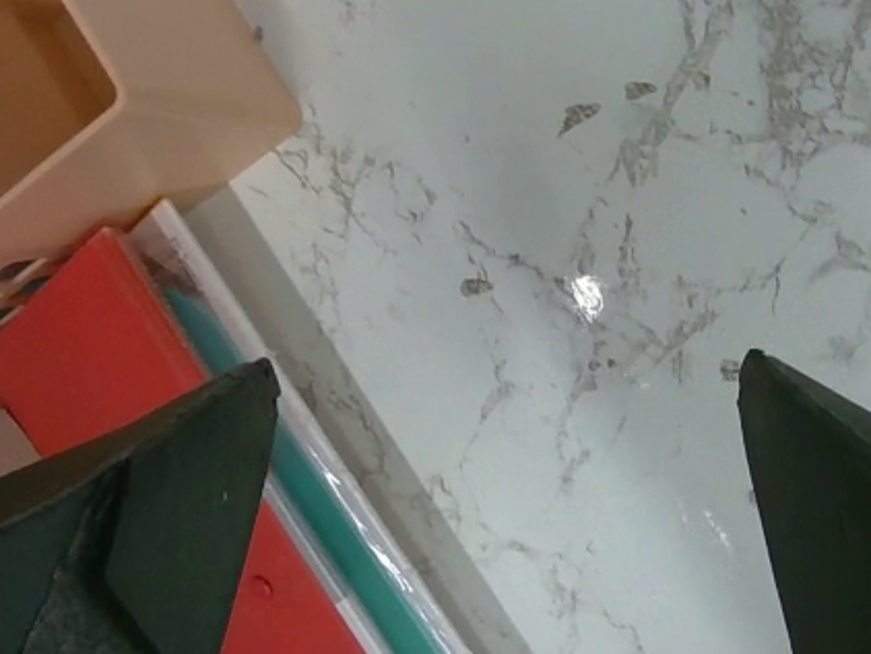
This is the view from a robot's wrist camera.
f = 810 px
The red folder, relative to the gripper: left side or right side?
Left

Still short of the red folder after the jaws advance 0.03 m straight ahead?
Yes

